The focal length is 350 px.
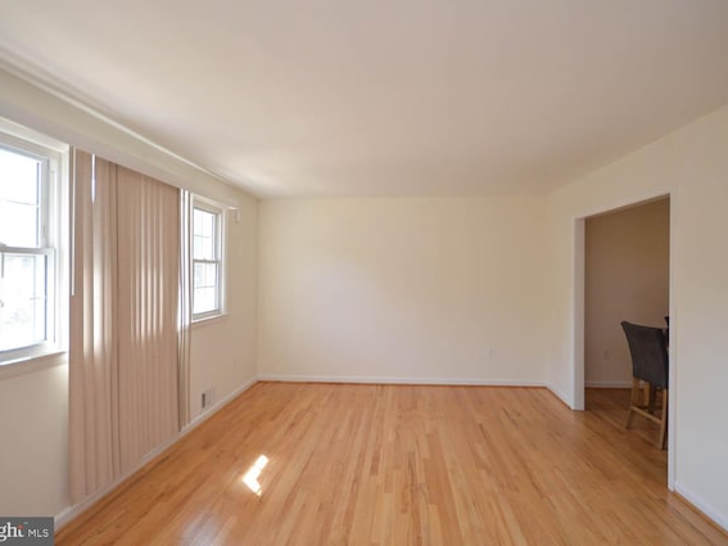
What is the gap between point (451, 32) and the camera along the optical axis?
4.63 ft

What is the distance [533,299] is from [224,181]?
420cm

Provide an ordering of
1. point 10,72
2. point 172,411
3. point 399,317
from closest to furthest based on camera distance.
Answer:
point 10,72 < point 172,411 < point 399,317

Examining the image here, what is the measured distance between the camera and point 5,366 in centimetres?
184

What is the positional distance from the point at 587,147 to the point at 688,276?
1205 mm

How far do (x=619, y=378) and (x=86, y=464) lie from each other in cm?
564

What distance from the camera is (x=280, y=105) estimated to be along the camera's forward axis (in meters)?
2.11

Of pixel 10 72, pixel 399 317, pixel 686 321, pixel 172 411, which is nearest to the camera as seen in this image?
pixel 10 72

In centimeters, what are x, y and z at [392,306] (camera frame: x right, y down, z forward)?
(40, 47, 487)

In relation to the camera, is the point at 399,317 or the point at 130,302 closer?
the point at 130,302

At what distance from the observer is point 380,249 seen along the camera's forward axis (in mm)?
4889

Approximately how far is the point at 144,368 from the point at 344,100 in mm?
2416

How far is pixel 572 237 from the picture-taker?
3.89 m

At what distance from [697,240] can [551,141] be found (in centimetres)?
118

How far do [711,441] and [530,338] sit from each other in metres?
2.60

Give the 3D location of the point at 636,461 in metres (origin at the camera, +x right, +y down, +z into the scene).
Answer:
(2.21, 1.53, 2.75)

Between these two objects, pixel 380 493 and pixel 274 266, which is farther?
pixel 274 266

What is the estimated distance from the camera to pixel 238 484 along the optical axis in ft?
8.29

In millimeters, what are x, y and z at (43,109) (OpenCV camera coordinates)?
(-1755, -894, 1977)

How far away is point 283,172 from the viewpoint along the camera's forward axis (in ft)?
11.8

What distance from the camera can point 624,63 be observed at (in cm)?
159

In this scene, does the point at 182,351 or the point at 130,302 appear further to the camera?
the point at 182,351

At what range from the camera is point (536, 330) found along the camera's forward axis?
4.67 m
